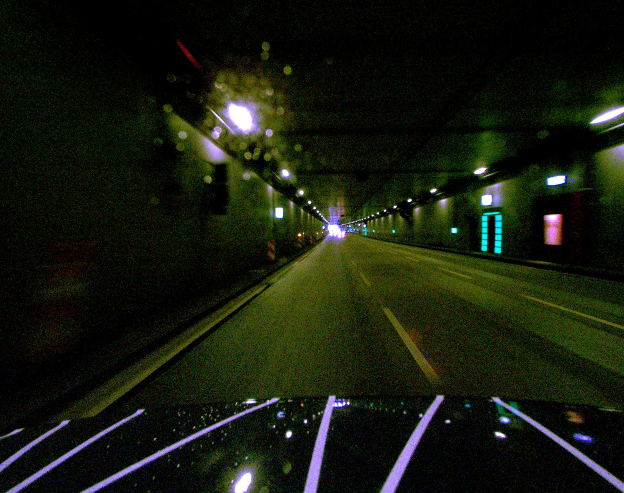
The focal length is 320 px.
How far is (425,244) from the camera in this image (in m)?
27.8

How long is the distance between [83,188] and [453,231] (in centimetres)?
2384

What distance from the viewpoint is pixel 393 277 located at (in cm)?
1107

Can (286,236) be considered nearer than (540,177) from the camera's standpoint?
No

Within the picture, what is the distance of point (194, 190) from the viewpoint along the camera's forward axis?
818 cm

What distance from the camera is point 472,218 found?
65.6 feet

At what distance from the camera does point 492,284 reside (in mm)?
8907

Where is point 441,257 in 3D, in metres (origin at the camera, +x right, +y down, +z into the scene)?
(7.12, 0.63, 17.08)

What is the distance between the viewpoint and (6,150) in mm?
3620

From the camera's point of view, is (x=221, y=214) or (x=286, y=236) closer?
(x=221, y=214)

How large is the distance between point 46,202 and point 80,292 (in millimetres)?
1168

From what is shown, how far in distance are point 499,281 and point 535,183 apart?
24.3ft

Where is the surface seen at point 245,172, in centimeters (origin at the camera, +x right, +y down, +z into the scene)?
(-259, -291, 1266)

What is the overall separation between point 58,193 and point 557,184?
14.9m

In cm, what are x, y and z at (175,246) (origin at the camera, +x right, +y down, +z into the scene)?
(-297, -1, 719)

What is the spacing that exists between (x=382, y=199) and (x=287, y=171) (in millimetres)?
20591

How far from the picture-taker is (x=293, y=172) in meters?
17.9

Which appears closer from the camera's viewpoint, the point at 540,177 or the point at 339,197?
the point at 540,177

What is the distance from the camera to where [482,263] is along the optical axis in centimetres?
1385

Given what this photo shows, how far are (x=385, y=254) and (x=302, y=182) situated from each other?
24.4 feet

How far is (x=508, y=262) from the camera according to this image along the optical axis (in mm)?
13764

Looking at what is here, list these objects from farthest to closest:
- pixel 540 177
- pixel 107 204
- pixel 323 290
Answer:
pixel 540 177 → pixel 323 290 → pixel 107 204

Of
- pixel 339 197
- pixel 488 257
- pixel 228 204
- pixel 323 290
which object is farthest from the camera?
pixel 339 197
